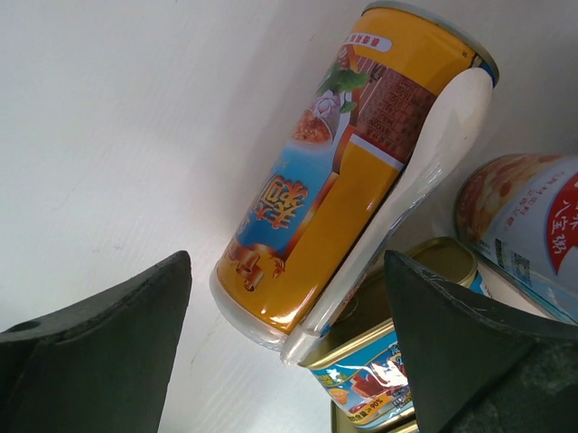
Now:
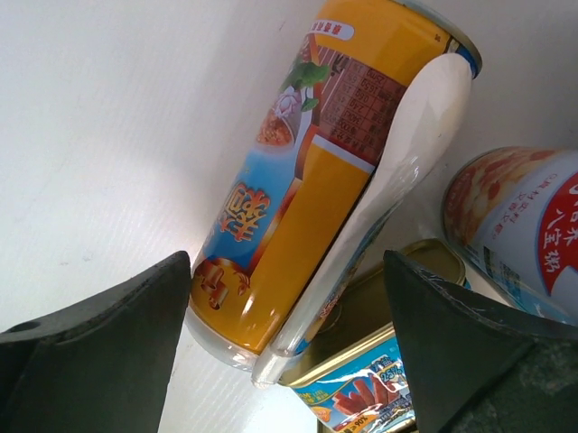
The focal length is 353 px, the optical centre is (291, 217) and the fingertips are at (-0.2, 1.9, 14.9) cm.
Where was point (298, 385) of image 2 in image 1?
[317, 367]
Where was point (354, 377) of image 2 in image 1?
[372, 359]
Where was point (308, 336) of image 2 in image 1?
[332, 320]
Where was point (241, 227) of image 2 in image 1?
[278, 216]
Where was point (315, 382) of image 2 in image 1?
[334, 365]
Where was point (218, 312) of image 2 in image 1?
[252, 294]
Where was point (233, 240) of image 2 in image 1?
[270, 227]
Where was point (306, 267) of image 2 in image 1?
[337, 254]
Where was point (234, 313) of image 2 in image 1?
[268, 295]
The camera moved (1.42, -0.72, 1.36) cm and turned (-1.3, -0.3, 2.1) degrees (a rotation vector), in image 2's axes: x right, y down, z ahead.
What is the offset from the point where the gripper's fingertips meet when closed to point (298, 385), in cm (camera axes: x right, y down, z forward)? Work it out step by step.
Match in image 1: (317, 367)
Lens distortion: small
With the camera's turn undone = (317, 367) rotated by (1.3, 0.3, -2.1) degrees = (324, 357)
Disparity in y = 357 − 385 = -28 px
Pixels from centre = 357 − 217 = 140 px
Depth = (focal length × move down − pixels from centre × move ahead) / disparity = (353 × (-0.72) − 140 × 1.36) / (-28) = (-254.16 − 190.4) / (-28) = -444.56 / (-28) = 15.9 cm
Right of the camera = (x − centre x) × depth / focal length = (298 − 291) × 15.9 / 353 = 0.3 cm
Down from the camera = (y − centre y) × depth / focal length = (385 − 217) × 15.9 / 353 = 7.6 cm
Offset = (right, down, depth) − fingertips = (0.3, 7.6, 15.9) − (-0.2, 1.9, 14.9) = (0.5, 5.7, 1.0) cm
If I closed now, would that point be between the fingertips? no
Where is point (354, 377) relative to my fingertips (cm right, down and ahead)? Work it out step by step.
Match in image 1: (372, 359)
Lens distortion: small
With the camera's turn undone = (372, 359) rotated by (1.3, 0.3, -2.1) degrees = (378, 347)
Disparity in y = 347 − 377 = -30 px
Pixels from centre = 347 − 217 = 130 px
Depth = (focal length × move down − pixels from centre × move ahead) / disparity = (353 × (-0.72) − 130 × 1.36) / (-30) = (-254.16 − 176.8) / (-30) = -430.96 / (-30) = 14.4 cm
Right of the camera = (x − centre x) × depth / focal length = (354 − 291) × 14.4 / 353 = 2.6 cm
Down from the camera = (y − centre y) × depth / focal length = (377 − 217) × 14.4 / 353 = 6.5 cm
Offset = (right, down, depth) − fingertips = (2.6, 6.5, 14.4) − (-0.2, 1.9, 14.9) = (2.8, 4.6, -0.5) cm
If I closed now, would that point be between the fingertips? no
